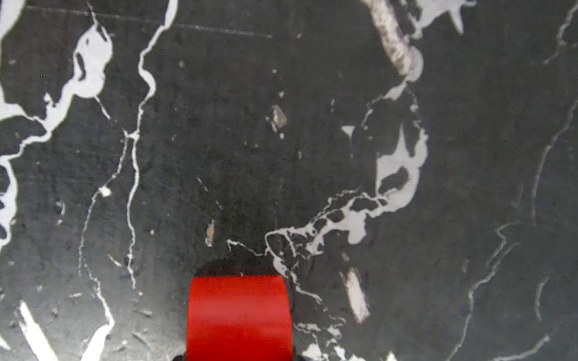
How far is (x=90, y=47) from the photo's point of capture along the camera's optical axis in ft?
0.288

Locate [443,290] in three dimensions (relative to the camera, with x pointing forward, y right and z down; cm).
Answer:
(11.8, 5.5, 3.8)

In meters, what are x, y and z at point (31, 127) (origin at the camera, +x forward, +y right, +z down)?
(0.086, -0.083, -0.016)

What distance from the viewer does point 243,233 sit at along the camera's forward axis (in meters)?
0.102

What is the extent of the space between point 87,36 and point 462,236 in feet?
0.464

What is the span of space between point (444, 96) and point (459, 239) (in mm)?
47

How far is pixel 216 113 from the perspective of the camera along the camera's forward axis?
0.097m

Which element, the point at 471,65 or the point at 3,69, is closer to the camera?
the point at 3,69

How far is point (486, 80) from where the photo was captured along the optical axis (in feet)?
0.375

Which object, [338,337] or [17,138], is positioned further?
[338,337]

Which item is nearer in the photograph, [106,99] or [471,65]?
[106,99]

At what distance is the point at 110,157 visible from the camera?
0.091 metres

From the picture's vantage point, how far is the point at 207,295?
87mm

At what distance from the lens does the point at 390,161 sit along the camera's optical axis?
0.361 feet

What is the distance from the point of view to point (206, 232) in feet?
0.325

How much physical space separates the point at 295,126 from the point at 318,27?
30mm

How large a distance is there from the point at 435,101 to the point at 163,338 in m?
0.121

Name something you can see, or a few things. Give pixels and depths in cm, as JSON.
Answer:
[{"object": "red curved brick", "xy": [238, 328], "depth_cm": 8.4}]
